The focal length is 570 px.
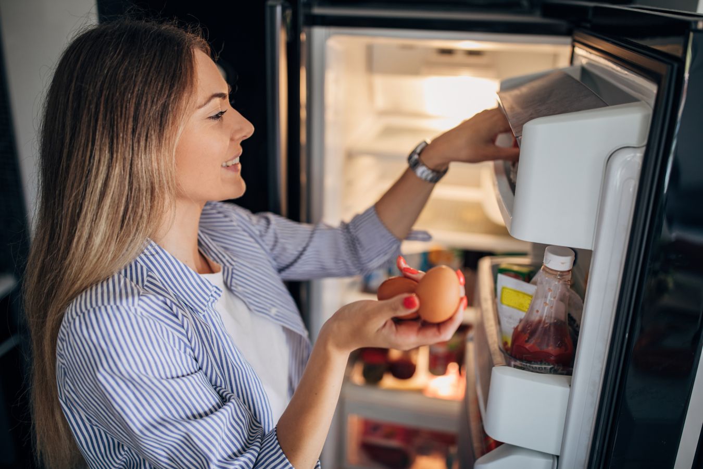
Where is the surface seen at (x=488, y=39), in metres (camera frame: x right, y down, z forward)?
(0.30, -0.42, 1.23)

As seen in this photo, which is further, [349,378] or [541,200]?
[349,378]

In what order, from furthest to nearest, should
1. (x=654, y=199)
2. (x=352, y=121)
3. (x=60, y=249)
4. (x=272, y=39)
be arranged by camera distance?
(x=352, y=121), (x=272, y=39), (x=60, y=249), (x=654, y=199)

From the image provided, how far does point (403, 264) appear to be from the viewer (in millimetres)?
916

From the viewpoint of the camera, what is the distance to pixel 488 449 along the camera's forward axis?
112 cm

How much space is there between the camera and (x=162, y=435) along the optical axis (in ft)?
2.59

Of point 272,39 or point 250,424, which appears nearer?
point 250,424

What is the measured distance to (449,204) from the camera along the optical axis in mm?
2131

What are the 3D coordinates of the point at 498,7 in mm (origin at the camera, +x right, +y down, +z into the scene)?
(314, -485, 1219)

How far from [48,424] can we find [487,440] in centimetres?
82

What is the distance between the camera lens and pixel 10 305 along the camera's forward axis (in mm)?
1759

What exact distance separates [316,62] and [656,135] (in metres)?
0.87

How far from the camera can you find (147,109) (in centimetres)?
87

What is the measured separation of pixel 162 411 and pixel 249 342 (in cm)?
30

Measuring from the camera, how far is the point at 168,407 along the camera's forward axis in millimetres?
795

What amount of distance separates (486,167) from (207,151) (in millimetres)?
1110

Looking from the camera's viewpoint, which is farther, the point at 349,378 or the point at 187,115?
the point at 349,378

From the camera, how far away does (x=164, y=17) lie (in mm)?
1282

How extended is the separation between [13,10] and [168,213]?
98 centimetres

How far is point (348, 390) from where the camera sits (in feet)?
6.09

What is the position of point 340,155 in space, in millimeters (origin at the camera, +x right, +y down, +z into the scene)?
(-31, -228, 1635)

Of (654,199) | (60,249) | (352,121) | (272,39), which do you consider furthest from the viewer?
(352,121)

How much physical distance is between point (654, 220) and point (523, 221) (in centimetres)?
16
